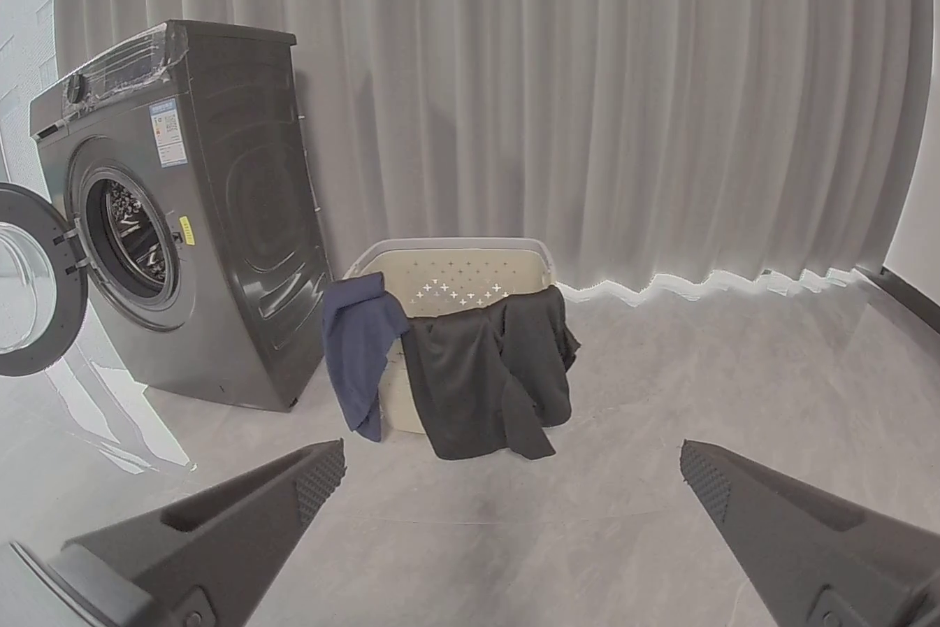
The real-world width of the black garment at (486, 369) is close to 11.0 inches.
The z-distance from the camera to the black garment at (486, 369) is 22.2 inches.
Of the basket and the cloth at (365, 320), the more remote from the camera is the basket.
